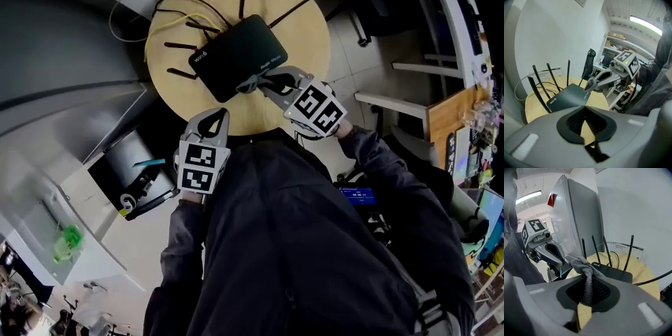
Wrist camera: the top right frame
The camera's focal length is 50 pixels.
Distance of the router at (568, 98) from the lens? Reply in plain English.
Roughly 10.3 inches from the viewpoint.
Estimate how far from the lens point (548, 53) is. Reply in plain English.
Roughly 12.2 inches from the viewpoint.
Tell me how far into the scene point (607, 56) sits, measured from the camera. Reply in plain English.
Its depth is about 55.5 inches.
